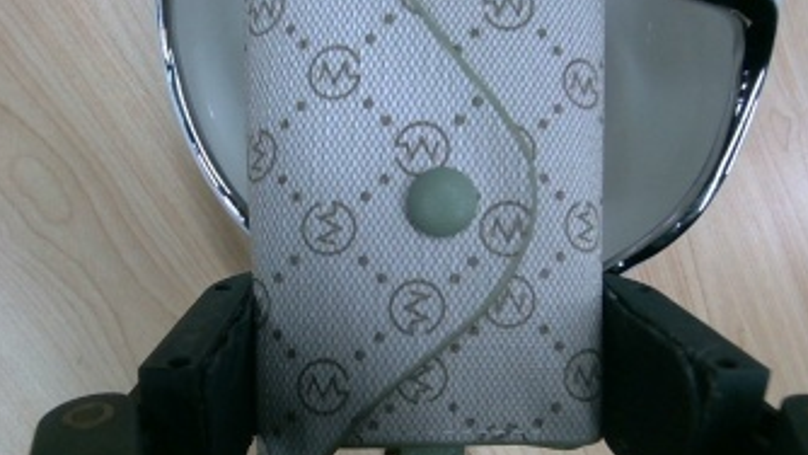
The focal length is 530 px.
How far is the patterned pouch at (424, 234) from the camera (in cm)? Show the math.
Real span: about 5.4 cm
Edge pixels: (252, 234), (598, 234)
Span in the image = 598 - 252 = 346 px
Distance from the camera = focal length * real span / span in the image = 530 * 5.4 / 346 = 8.3 cm
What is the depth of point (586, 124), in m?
0.081
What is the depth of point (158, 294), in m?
0.186
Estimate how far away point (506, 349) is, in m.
0.081
